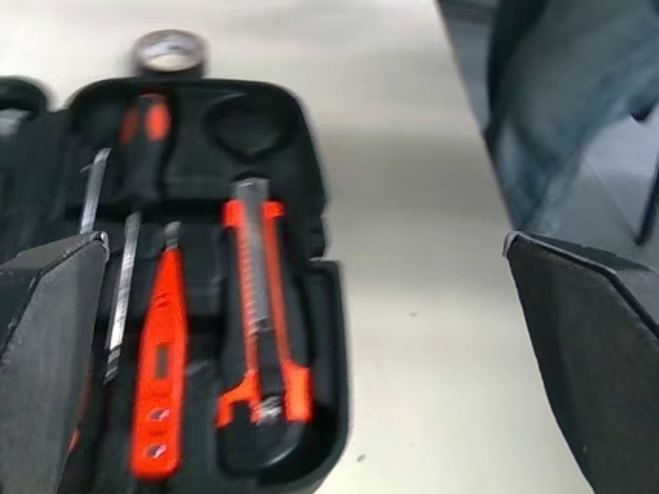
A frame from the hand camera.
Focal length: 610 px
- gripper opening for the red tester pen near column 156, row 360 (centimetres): 2.0
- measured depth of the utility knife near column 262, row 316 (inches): 10.6
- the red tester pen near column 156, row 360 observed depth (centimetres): 25.0
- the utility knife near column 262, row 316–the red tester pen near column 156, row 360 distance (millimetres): 50
